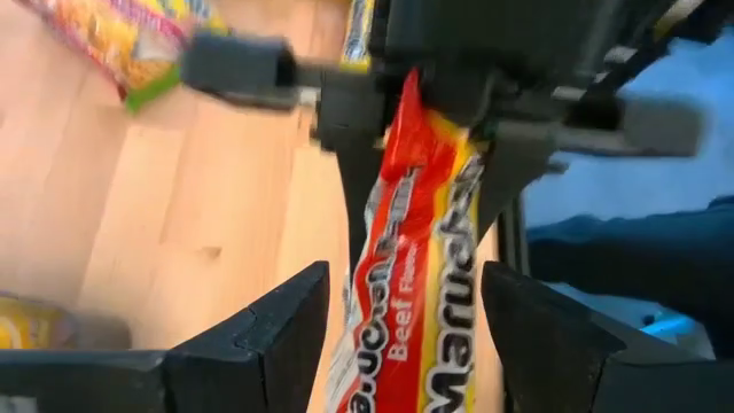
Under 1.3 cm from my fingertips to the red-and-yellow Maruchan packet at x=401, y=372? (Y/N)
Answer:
N
